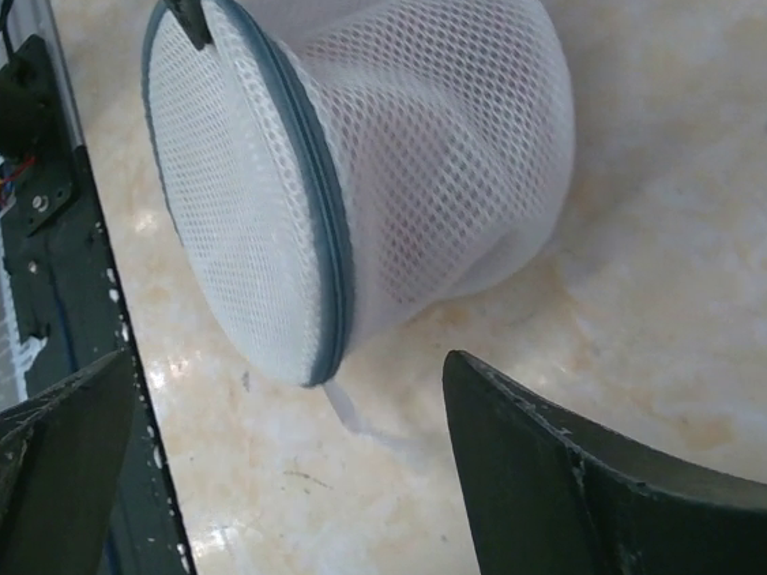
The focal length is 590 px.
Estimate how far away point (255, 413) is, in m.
0.350
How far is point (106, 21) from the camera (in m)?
0.511
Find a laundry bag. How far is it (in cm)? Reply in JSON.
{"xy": [361, 121], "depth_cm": 17.6}
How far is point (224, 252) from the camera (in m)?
0.247
